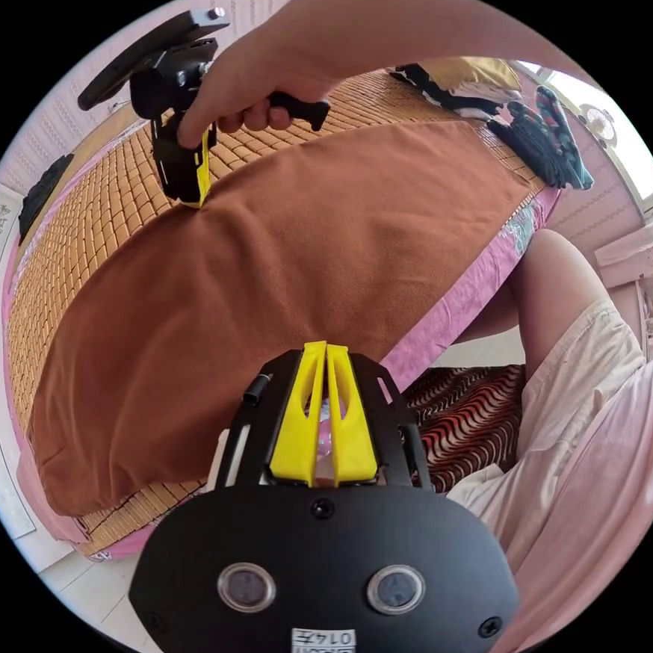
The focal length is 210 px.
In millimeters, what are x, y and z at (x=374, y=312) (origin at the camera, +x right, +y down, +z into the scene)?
(49, -14, 210)

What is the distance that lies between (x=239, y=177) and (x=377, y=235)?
20.3cm

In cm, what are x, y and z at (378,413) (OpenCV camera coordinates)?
(2.1, 3.4, 7.7)

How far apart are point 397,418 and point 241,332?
16.8 centimetres

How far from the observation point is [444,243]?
242mm

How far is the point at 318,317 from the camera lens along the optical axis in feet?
0.67

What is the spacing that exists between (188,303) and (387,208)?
0.863 feet

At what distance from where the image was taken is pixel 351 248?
223 millimetres

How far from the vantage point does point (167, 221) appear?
215 millimetres

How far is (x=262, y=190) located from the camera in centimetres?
23.2

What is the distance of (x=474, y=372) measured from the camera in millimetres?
431

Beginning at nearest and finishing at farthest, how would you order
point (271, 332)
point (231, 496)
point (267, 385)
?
point (231, 496) < point (267, 385) < point (271, 332)

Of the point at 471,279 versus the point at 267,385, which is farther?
the point at 471,279

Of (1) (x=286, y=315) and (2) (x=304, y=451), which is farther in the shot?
(1) (x=286, y=315)

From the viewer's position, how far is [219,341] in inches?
7.65

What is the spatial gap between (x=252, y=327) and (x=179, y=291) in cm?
9.5

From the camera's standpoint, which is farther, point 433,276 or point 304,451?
point 433,276

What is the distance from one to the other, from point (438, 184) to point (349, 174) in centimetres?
15.3

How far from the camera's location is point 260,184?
0.23m

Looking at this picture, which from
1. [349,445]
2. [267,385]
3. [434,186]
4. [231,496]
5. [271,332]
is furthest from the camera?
[434,186]

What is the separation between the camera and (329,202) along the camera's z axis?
235 millimetres

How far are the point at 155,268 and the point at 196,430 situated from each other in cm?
18.9

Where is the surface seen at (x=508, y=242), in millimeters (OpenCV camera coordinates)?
(329, -161, 280)
